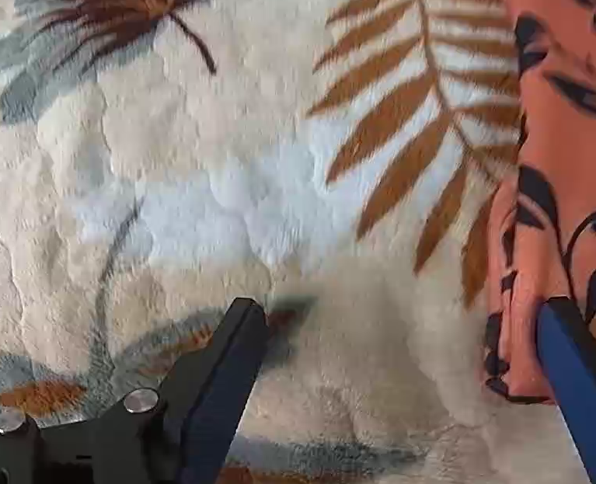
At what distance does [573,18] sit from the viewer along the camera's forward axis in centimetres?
13.8

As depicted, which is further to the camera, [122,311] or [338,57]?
[338,57]

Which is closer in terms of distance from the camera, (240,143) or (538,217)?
(538,217)

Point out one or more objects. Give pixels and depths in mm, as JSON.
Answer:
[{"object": "leaf-patterned blanket", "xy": [214, 144], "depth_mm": 159}]

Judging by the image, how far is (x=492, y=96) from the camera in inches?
6.01

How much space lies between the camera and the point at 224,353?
0.10 meters

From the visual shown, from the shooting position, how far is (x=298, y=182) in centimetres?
14.9

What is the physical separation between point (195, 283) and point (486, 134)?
106mm

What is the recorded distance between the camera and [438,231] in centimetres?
13.8

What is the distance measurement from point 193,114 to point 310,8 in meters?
0.07

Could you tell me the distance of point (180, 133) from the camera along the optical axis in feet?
0.53

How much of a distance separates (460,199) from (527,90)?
40 millimetres

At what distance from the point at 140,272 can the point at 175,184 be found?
0.03m

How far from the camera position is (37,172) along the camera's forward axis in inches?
6.51

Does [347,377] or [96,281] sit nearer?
[347,377]

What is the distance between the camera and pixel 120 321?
5.66 inches

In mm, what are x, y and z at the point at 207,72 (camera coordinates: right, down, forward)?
(-36, -62, 171)

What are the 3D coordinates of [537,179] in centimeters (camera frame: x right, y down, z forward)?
(6.4, -1.6, 11.6)
